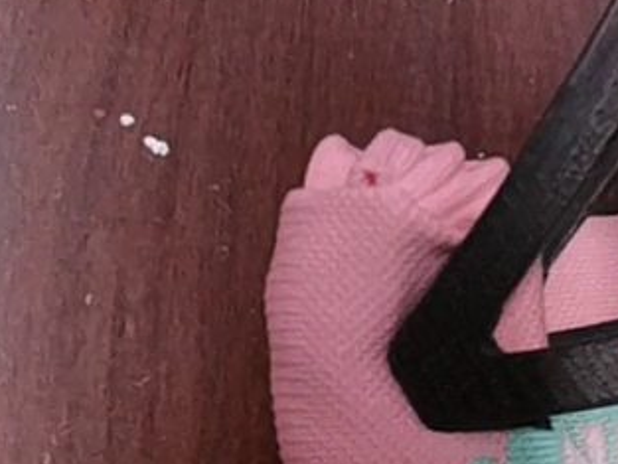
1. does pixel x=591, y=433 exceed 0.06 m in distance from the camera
Yep.
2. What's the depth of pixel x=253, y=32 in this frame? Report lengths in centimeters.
12.8 cm.
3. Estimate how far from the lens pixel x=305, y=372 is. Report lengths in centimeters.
9.9 cm.
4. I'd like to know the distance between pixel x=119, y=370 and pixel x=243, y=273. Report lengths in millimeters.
28 mm.
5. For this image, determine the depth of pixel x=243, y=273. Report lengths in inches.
4.8 in.
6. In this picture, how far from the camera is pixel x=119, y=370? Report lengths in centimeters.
11.1 cm.
